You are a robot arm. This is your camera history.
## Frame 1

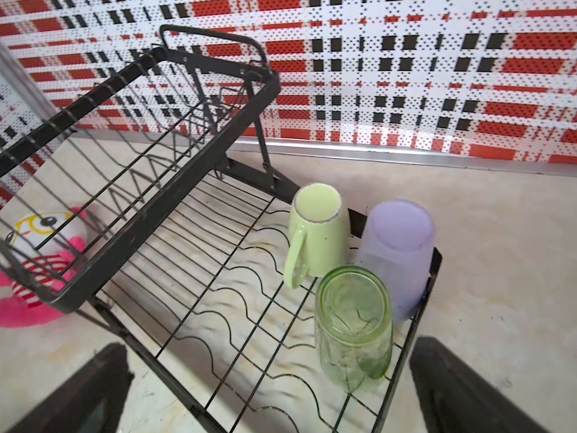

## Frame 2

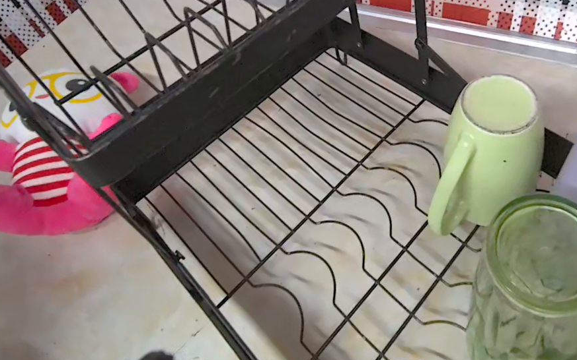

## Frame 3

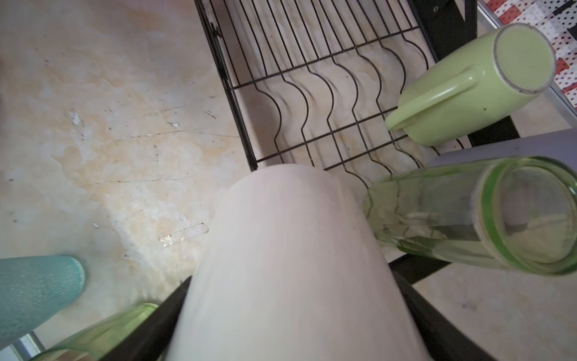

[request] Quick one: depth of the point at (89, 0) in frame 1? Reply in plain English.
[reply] The depth at the point at (89, 0) in frame 1 is 0.481m.
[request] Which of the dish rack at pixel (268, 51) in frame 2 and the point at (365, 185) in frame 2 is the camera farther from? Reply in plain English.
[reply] Of the dish rack at pixel (268, 51) in frame 2 and the point at (365, 185) in frame 2, the one sitting further away is the point at (365, 185) in frame 2.
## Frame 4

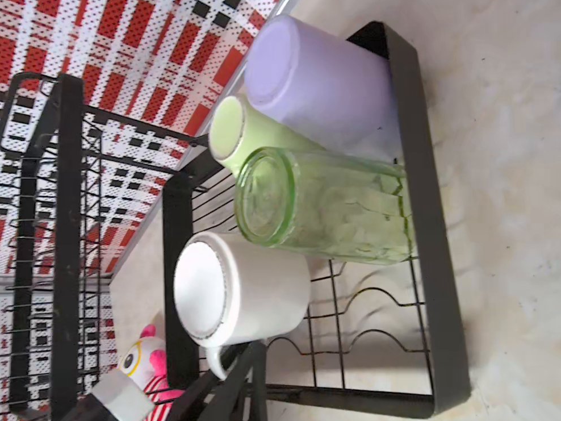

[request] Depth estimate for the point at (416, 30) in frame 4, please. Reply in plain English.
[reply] Measured from the camera, the point at (416, 30) in frame 4 is 0.372m away.
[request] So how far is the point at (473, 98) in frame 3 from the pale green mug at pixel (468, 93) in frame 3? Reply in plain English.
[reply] In the real scene, the point at (473, 98) in frame 3 and the pale green mug at pixel (468, 93) in frame 3 are separated by 0.007m, point to point.
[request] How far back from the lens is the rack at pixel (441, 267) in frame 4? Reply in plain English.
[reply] The rack at pixel (441, 267) in frame 4 appears at a camera distance of 0.281m.
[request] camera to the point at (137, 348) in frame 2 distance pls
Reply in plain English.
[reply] The point at (137, 348) in frame 2 appears at a camera distance of 0.429m.
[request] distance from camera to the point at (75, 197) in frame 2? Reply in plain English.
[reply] The range from the camera to the point at (75, 197) in frame 2 is 0.476m.
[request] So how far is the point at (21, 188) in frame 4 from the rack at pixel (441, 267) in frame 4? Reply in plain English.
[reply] The 3D distance between the point at (21, 188) in frame 4 and the rack at pixel (441, 267) in frame 4 comes to 0.475m.
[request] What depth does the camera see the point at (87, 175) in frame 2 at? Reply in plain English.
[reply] The z-distance from the camera to the point at (87, 175) in frame 2 is 0.200m.
